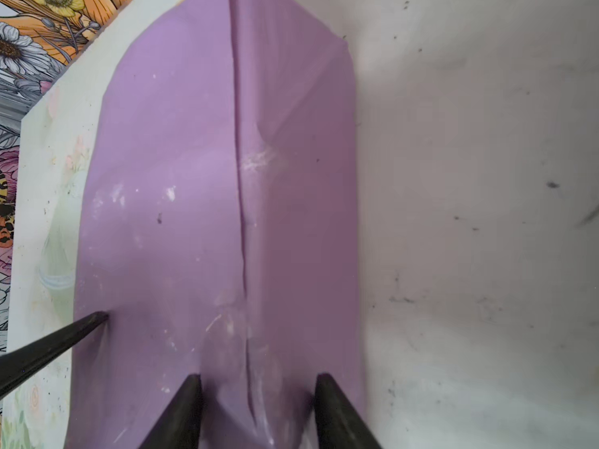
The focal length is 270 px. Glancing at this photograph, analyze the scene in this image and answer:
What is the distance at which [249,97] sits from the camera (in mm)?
93

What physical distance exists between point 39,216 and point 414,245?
0.55 metres

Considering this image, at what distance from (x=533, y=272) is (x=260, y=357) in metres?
0.11

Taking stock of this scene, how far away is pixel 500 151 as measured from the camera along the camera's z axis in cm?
12.5

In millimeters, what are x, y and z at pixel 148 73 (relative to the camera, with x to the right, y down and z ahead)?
(-73, -68, 122)

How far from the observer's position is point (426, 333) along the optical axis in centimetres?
12.9

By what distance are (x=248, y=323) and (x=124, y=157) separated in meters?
0.10

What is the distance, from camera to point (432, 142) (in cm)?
13.6

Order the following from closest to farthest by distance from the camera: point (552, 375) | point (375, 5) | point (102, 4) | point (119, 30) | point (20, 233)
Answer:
point (552, 375)
point (375, 5)
point (119, 30)
point (102, 4)
point (20, 233)

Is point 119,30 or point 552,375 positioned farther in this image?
point 119,30

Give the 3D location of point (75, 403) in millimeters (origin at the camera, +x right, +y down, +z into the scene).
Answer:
(-118, 89, 122)

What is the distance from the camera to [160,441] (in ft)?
0.19

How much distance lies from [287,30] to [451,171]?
0.294 feet

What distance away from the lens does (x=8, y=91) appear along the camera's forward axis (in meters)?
0.47

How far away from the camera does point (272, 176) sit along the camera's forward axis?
0.09 m

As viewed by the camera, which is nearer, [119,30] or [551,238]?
[551,238]

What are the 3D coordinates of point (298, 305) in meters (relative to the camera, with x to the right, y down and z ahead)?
(-0.001, 0.027, 0.096)

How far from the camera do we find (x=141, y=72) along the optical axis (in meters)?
0.12

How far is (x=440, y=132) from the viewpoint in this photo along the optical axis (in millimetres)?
135

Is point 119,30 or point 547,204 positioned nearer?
point 547,204

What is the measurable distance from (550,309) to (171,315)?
0.14m

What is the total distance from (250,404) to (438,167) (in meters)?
0.12

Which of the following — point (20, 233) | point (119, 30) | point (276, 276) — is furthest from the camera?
point (20, 233)
